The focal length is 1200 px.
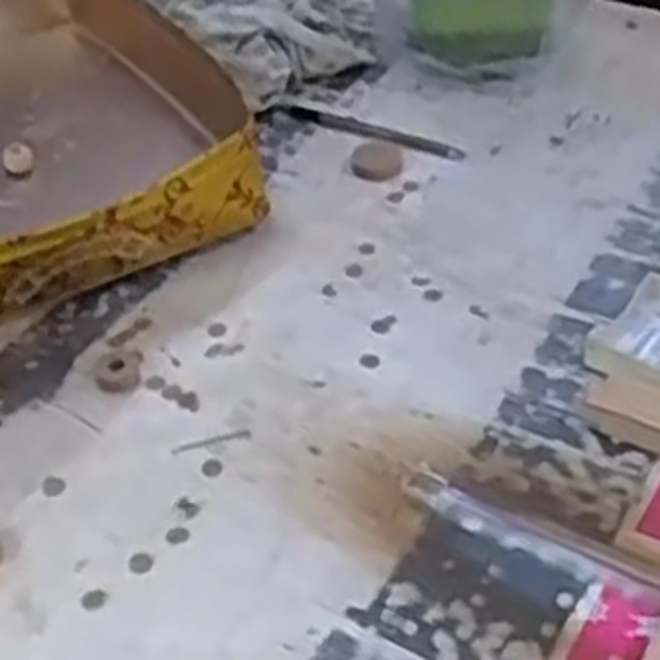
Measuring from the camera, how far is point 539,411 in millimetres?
631

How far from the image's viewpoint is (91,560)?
0.564m

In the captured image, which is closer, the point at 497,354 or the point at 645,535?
the point at 645,535

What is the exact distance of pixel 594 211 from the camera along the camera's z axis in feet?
2.483

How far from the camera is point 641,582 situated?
0.539 metres

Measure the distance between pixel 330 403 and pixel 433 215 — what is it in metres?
0.179

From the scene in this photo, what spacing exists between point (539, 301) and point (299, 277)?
14.2 centimetres

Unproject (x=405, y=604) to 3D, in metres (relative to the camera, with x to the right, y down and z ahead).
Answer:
(0.034, 0.122, 0.538)

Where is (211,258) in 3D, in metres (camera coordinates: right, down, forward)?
(-0.074, -0.045, 0.745)

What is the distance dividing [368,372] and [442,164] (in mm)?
209

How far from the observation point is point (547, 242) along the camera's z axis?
2.428 feet

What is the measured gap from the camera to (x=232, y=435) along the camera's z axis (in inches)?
24.65

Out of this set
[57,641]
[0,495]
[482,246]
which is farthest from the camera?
[482,246]

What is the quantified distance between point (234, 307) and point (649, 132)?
32.5 cm

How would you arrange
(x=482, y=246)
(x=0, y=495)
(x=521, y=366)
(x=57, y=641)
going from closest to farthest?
(x=57, y=641) → (x=0, y=495) → (x=521, y=366) → (x=482, y=246)

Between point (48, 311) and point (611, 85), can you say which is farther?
point (611, 85)

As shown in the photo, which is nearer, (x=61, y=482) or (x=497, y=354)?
(x=61, y=482)

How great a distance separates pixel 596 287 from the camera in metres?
0.707

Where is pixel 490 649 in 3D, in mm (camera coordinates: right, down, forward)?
(69, 137, 518)

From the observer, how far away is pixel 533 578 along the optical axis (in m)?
0.547

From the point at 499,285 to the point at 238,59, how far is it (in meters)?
0.263

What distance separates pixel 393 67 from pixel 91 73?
23.0 centimetres

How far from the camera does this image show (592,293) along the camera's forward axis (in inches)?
27.68
